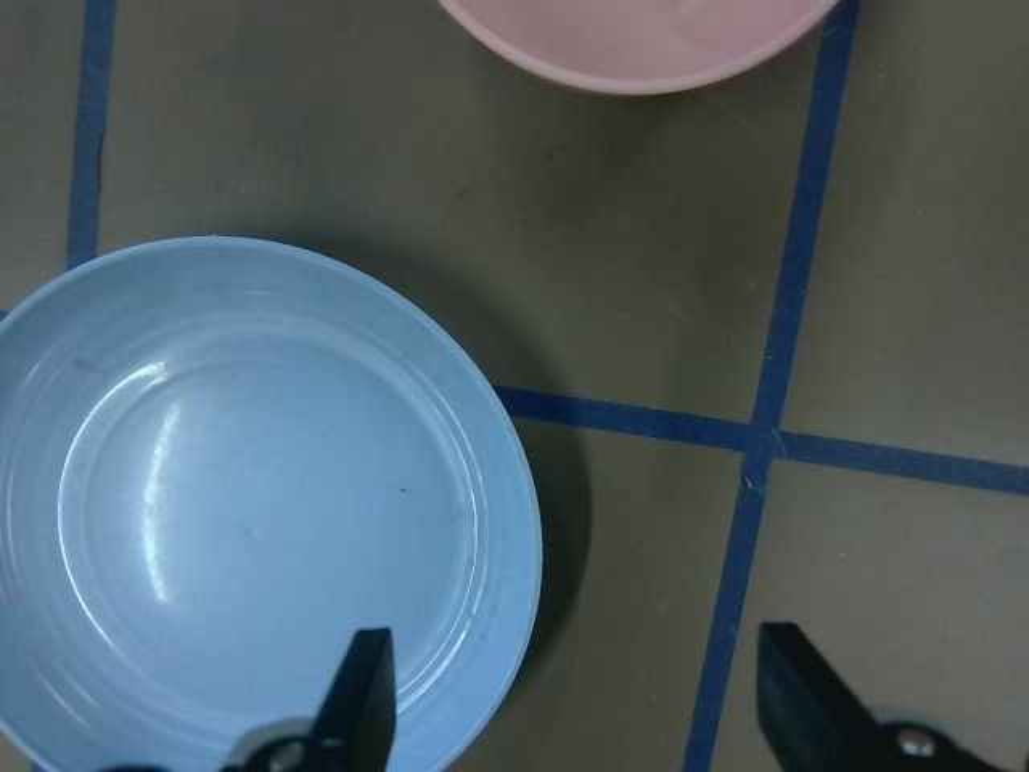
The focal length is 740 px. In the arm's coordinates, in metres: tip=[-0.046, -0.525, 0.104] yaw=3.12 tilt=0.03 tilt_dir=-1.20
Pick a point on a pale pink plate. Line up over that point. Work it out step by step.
Pale pink plate: at (608, 47)
Going straight down, the gripper lands at: (556, 533)
Gap right in the picture ≈ 0.016 m
Gap up in the picture ≈ 0.155 m
Picture right, in the arm's axes = (cos(yaw), sin(yaw)) = (cos(3.12), sin(3.12)) = (-1.000, 0.022)
Picture up, in the arm's axes = (-sin(yaw), cos(yaw)) = (-0.022, -1.000)
Move = gap right * picture right + gap up * picture up = 0.016 * (-1.000, 0.022) + 0.155 * (-0.022, -1.000) = (-0.019, -0.155) m
New position = tip + move = (-0.046, -0.525) + (-0.019, -0.155) = (-0.065, -0.680) m
Distance to move = sqrt((-0.019)^2 + (-0.155)^2) = 0.156 m
Lined up already (within 0.02 m)? 0.156 >= 0.02, so no
